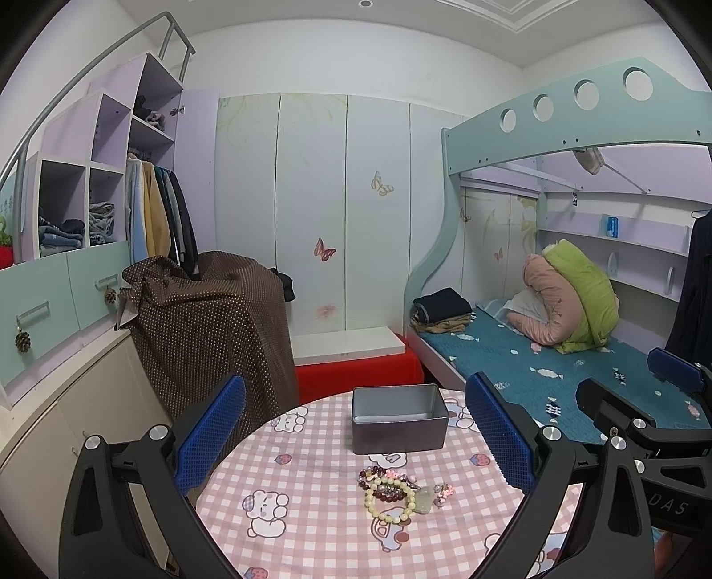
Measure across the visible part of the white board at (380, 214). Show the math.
Actual size ≈ 39.0 cm
Edges: (345, 214), (409, 214)
Size in pixels = 409 - 345 = 64 px
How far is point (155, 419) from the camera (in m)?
0.754
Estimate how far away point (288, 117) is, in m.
1.328
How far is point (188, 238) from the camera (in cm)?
119.7
